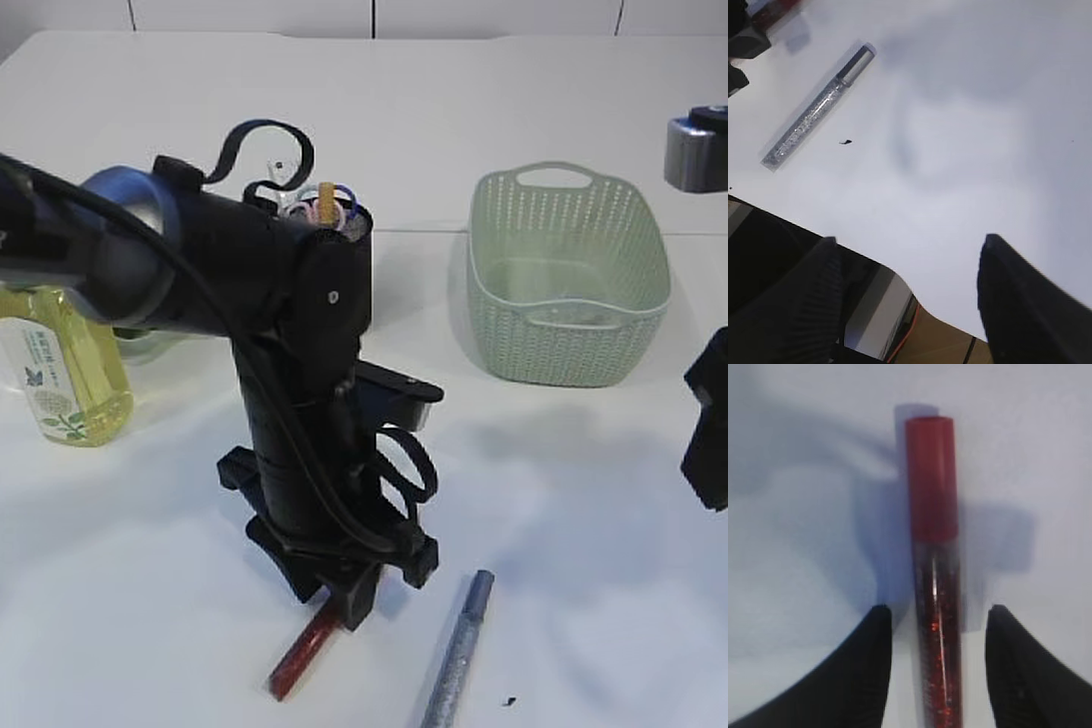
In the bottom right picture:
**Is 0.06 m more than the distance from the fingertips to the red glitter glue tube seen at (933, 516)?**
yes

